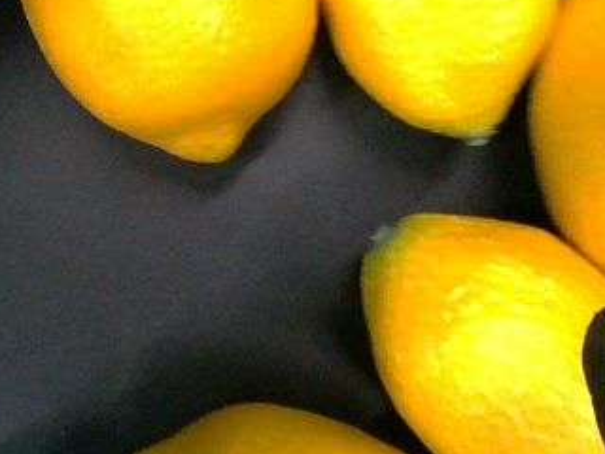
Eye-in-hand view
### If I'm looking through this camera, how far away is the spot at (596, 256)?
Approx. 0.167 metres

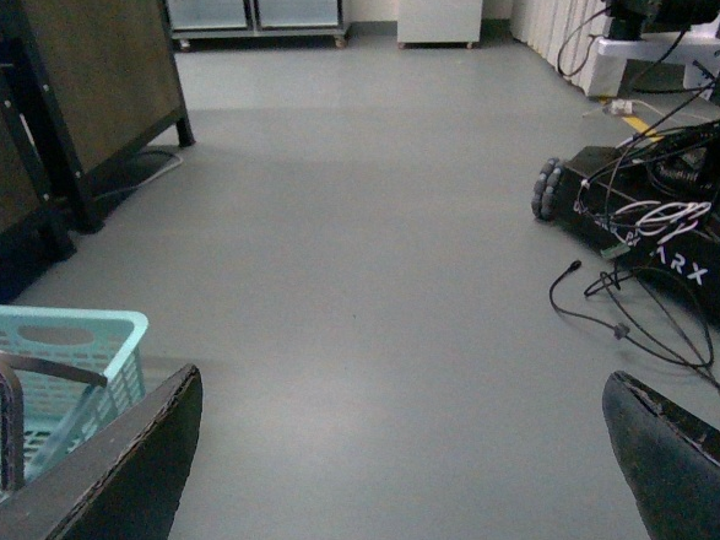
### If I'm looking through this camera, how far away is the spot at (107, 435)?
Approx. 0.075 metres

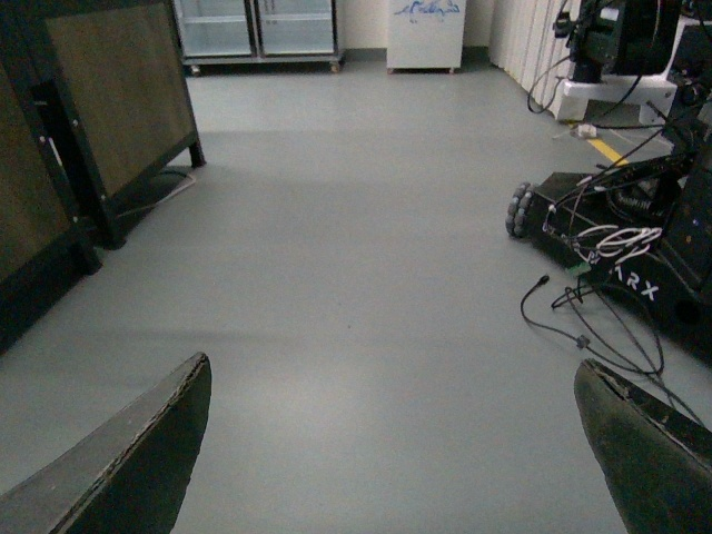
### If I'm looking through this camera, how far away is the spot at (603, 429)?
Approx. 0.088 metres

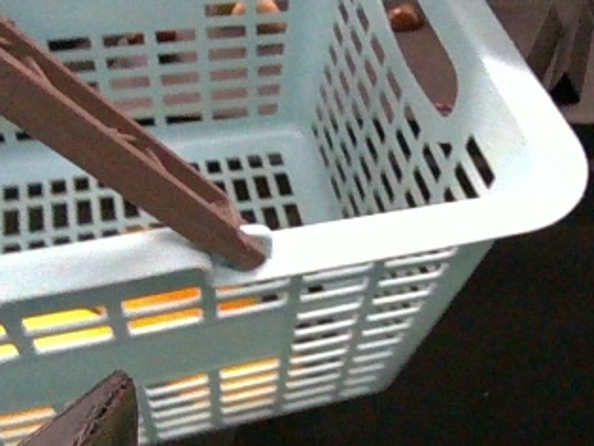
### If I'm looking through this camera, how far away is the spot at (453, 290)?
Approx. 0.262 metres

